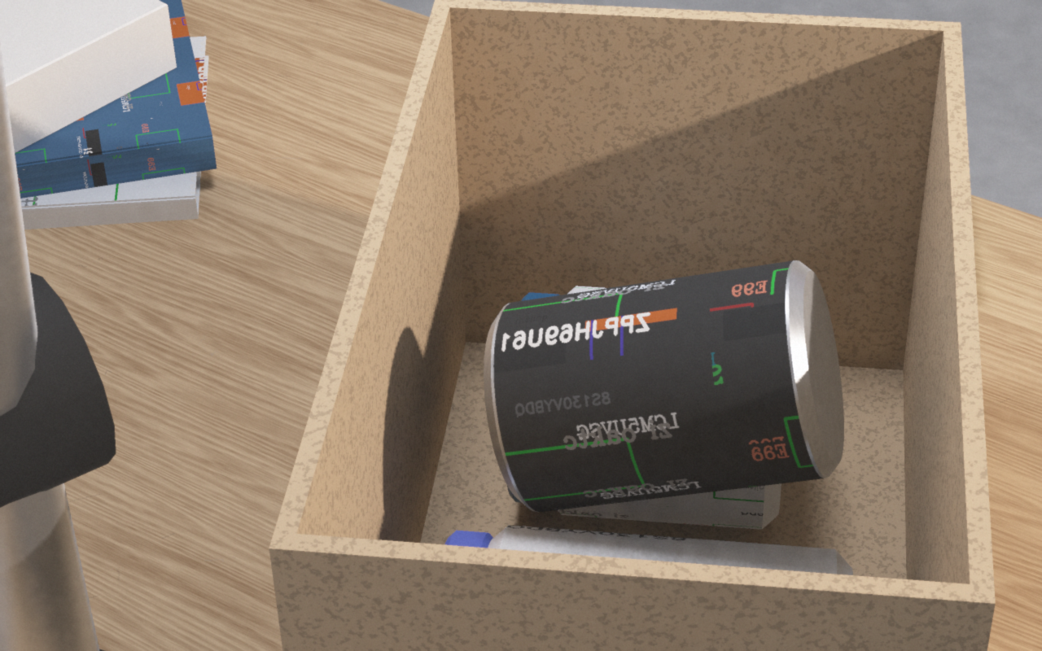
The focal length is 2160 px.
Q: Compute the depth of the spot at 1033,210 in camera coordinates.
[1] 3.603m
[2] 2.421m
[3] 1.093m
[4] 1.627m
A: [2]
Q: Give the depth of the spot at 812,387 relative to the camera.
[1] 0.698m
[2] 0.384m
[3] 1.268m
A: [1]
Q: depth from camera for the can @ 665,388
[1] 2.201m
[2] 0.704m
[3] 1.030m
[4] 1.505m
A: [2]
